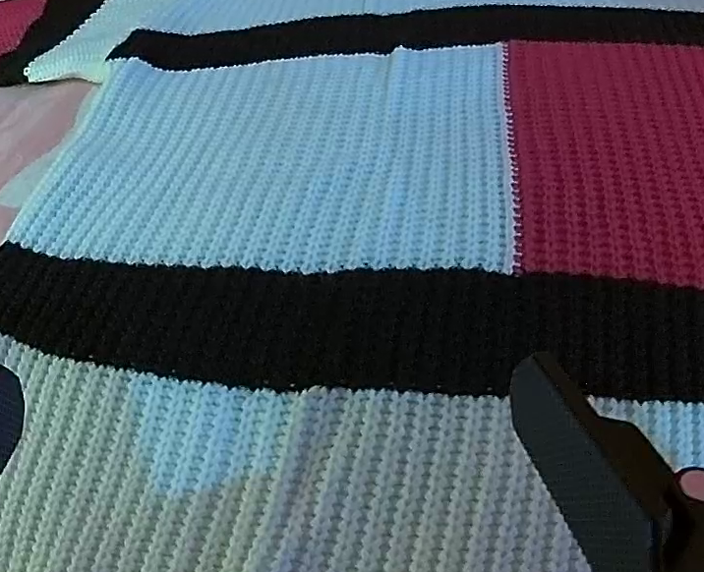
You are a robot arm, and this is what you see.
depth of the point at (459, 33)
0.308 m

Which is at a greater distance from the camera, the point at (217, 228) or the point at (241, 379)?
the point at (217, 228)

does the camera sit more than 0.53 m from the point at (137, 307)
(yes/no)
no

What distance is the point at (610, 451) from the camera at?
0.084 m

Estimate how far from the lens the point at (528, 485) is.
0.164 m

the depth at the point at (586, 232)?
0.213 m

From the point at (217, 228), how far is the point at (459, 33)?
0.175 m

